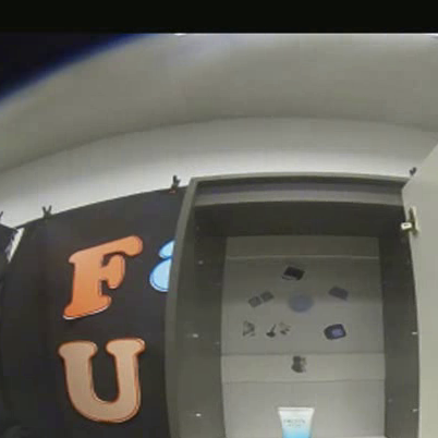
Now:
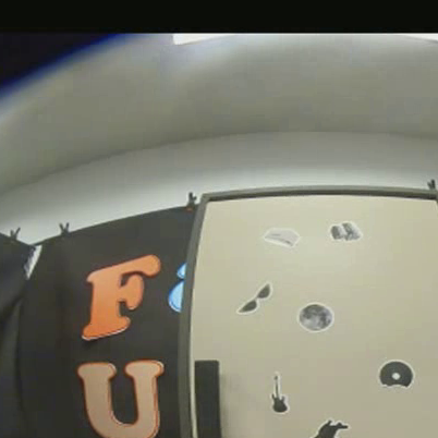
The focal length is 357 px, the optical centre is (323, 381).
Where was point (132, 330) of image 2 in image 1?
[113, 309]
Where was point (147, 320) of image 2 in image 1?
[128, 299]
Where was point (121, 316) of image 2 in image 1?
[102, 295]
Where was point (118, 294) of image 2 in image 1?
[99, 274]
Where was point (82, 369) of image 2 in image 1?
[63, 349]
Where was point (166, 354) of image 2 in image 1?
[147, 332]
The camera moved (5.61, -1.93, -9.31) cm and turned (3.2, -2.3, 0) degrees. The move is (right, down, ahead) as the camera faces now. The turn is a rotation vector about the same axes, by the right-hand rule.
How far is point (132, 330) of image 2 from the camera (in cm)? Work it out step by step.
In image 1: (113, 309)
Lens distortion: too large to triangulate
Estimated depth ≈ 103.6 cm
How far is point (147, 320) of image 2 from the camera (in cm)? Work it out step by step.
In image 1: (128, 299)
Lens distortion: too large to triangulate
Estimated depth ≈ 103.9 cm
